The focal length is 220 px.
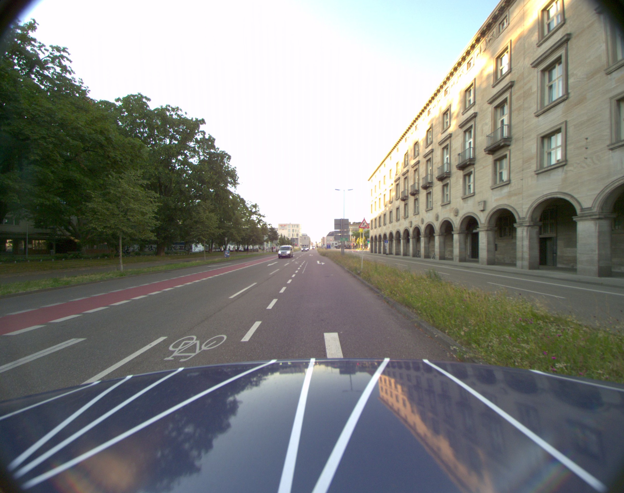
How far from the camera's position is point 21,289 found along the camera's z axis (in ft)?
29.9

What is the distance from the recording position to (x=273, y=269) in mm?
16896

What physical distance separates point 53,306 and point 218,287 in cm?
487

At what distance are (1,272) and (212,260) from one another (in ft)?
52.2

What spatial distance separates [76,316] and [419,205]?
111 feet

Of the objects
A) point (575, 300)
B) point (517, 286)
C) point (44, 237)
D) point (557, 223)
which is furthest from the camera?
point (44, 237)

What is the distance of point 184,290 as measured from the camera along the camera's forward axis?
9.05m

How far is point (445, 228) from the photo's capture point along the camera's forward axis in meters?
25.8

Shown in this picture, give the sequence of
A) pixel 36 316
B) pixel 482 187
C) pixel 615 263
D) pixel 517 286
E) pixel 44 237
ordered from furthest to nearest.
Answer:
pixel 44 237
pixel 482 187
pixel 615 263
pixel 517 286
pixel 36 316

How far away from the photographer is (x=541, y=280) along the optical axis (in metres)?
12.1

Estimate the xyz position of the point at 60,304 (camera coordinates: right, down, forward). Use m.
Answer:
(-8.20, 1.79, 7.11)

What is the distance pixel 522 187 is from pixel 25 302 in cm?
2682

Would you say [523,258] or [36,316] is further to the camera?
[523,258]

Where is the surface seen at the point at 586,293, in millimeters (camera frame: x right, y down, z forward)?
(10736, 1748, 8621)

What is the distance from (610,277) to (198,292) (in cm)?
2076

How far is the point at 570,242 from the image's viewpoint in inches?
616

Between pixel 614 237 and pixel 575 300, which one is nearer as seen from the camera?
pixel 575 300

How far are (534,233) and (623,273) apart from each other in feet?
14.8

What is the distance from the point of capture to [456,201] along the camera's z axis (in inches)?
899

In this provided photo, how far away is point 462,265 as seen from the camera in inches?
799

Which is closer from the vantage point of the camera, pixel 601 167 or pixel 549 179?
pixel 601 167

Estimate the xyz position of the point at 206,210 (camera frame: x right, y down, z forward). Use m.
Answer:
(-11.92, -4.36, 24.58)

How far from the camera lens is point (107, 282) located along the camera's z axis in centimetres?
1138
